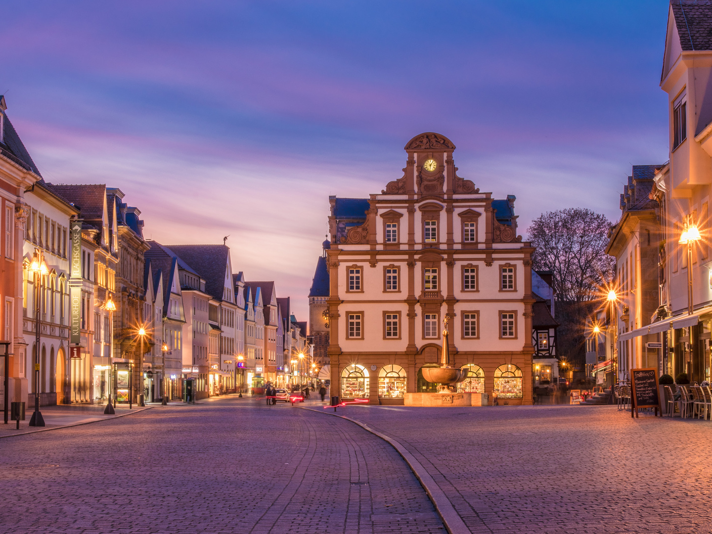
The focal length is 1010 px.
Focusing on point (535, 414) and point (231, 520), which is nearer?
point (231, 520)

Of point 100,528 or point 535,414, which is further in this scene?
point 535,414

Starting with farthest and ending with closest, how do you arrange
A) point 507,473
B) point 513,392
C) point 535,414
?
point 513,392
point 535,414
point 507,473

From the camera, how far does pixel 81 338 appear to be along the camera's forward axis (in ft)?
196

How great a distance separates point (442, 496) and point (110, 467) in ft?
21.4

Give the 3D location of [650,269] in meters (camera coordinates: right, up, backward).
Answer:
(14.58, -0.11, -50.37)

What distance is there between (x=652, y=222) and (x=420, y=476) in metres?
38.6

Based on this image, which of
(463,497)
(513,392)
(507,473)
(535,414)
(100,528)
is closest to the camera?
(100,528)

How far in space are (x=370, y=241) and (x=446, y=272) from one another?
5861mm

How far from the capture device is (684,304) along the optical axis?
3561 cm

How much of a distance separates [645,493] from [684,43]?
941 inches

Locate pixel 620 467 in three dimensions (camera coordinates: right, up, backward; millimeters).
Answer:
(3642, -2770, -14014)

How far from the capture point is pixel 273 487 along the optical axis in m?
13.5

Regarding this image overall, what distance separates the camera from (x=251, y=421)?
1384 inches

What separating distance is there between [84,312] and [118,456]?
42.4m

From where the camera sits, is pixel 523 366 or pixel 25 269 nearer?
pixel 25 269

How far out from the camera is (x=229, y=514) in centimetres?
1085

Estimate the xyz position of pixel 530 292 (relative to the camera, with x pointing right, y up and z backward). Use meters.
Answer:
(12.46, -1.86, -72.59)

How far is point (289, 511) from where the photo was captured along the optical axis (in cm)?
1121

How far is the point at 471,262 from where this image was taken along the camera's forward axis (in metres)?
72.6

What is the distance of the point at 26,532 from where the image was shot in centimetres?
953

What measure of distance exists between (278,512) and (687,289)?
2716 centimetres

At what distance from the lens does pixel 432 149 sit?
7232 cm
